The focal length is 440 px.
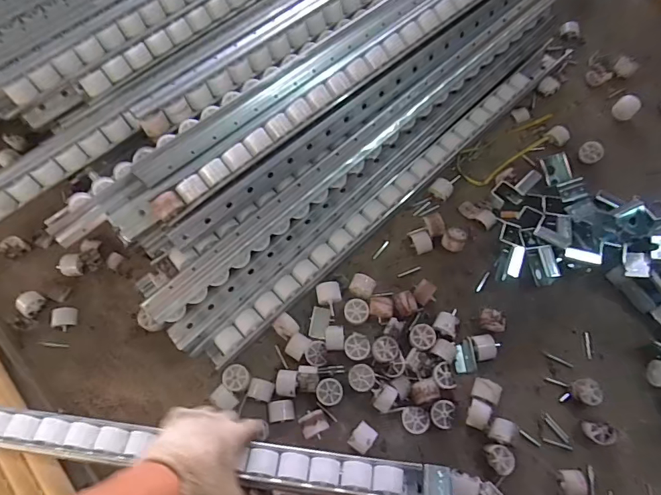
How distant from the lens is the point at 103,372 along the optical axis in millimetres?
633

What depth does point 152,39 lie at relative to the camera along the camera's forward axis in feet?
2.108

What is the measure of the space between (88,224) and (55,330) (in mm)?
186

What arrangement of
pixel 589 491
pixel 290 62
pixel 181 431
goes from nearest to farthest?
pixel 181 431 < pixel 589 491 < pixel 290 62

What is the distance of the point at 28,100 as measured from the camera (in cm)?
62.1

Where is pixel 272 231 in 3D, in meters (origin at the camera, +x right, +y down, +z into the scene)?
(-0.080, -0.023, 0.610)

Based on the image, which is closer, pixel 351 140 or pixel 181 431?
pixel 181 431

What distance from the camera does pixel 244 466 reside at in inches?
19.61

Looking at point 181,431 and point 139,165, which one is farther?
point 139,165

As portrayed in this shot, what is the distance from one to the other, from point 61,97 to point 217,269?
0.354 m

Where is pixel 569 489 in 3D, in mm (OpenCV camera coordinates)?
(291, 295, 535)

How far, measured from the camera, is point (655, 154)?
0.768 m

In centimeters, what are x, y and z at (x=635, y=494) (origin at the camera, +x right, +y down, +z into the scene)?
(38.0, 30.8, 54.7)

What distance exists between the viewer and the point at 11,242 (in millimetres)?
697

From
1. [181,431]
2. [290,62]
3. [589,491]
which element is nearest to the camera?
[181,431]

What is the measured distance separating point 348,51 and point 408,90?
10.9 centimetres

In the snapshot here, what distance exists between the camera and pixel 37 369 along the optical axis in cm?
63.4

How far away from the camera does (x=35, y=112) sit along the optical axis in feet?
2.088

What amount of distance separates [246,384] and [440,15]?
61.7 cm

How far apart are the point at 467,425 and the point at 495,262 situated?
244 mm

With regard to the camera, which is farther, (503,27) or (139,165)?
(503,27)

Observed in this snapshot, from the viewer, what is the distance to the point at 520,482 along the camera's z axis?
1.795 ft

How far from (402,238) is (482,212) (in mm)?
138
